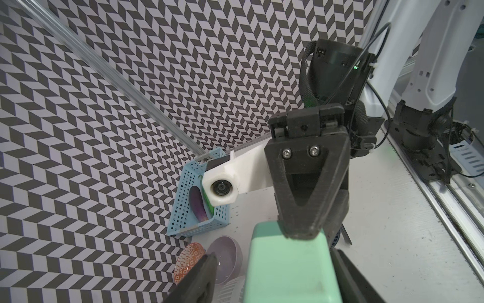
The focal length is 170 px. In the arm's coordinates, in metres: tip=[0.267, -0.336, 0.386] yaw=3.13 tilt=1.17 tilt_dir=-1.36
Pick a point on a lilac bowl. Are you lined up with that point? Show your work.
Lilac bowl: at (225, 247)
Going straight down, the gripper lands at: (253, 255)
Gap right in the picture ~ -0.271 m
Gap up in the picture ~ 0.090 m
Picture right, in the arm's axes = (cos(yaw), sin(yaw)) = (cos(3.13), sin(3.13)) = (-1.000, 0.012)
Picture up, in the arm's axes = (-sin(yaw), cos(yaw)) = (-0.012, -1.000)
Move = gap right * picture right + gap up * picture up = -0.271 * (-1.000, 0.012) + 0.090 * (-0.012, -1.000) = (0.270, -0.093) m
Goal = tip + move = (0.267, -0.336) + (0.270, -0.093) = (0.537, -0.429) m
Distance to move = sqrt(0.270**2 + (-0.093)**2) = 0.286 m
Lined up (within 0.02 m)? 0.286 >= 0.02, so no
